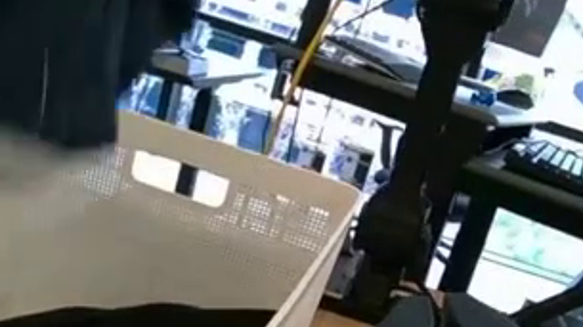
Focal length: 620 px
ok so point (499, 111) and point (461, 276), which one is further away from the camera in this shot
point (461, 276)

Estimate the camera's range to point (58, 301). Give it in millimeters.
547

Point (20, 272) or point (346, 253), which one's closer?
point (20, 272)

What is the depth value of point (314, 205)? Give it in millimeters.
486

